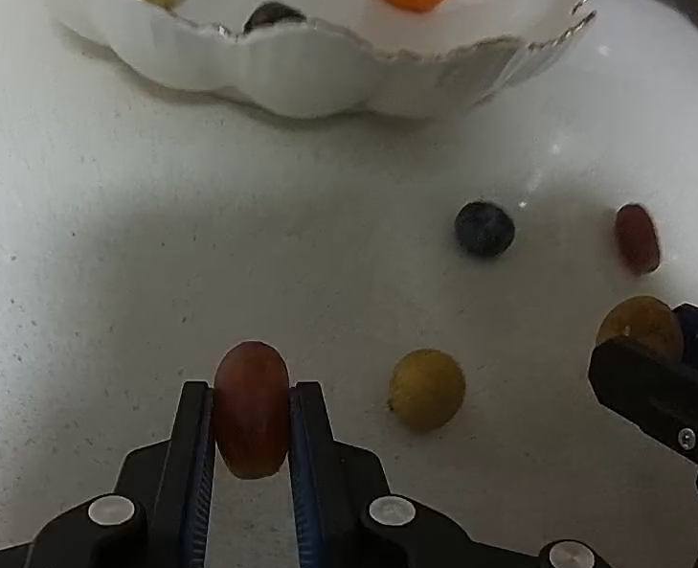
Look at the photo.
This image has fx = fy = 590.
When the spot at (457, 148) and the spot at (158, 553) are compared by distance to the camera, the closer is the spot at (158, 553).
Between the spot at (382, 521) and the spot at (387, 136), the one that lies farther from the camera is the spot at (387, 136).
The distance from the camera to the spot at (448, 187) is 23.5cm.
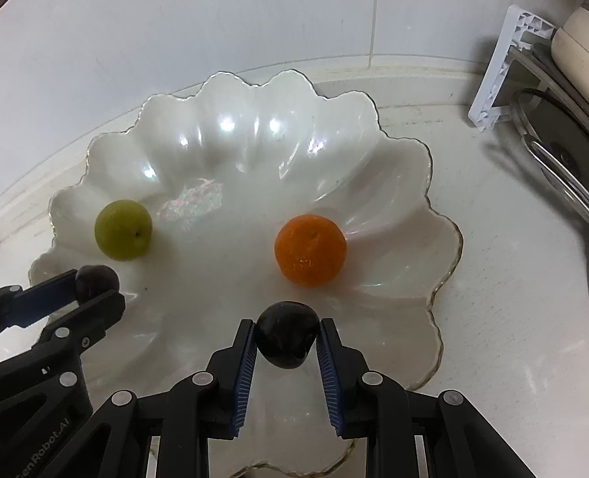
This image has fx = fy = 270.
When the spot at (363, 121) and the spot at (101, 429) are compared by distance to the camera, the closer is the spot at (101, 429).
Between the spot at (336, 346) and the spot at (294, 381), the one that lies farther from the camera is the spot at (294, 381).
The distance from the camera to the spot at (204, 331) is 17.3cm.
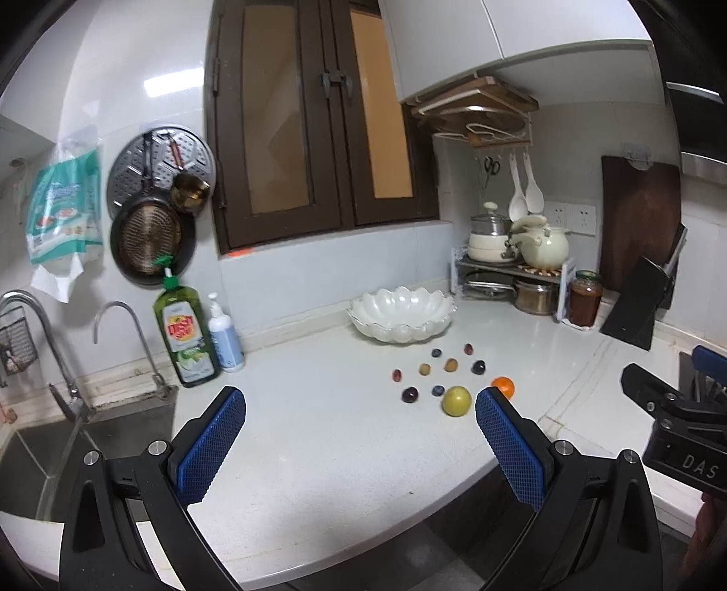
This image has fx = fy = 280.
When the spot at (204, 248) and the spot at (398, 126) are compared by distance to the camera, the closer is the spot at (204, 248).
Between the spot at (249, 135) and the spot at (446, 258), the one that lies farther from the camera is the spot at (446, 258).
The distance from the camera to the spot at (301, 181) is 73.4cm.
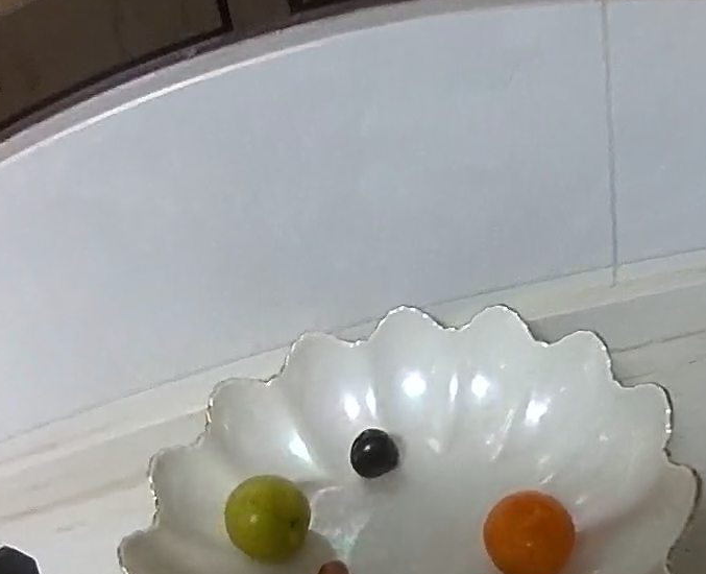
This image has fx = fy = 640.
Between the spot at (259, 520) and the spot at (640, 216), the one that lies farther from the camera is the spot at (640, 216).
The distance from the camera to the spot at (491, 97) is 36.2cm.
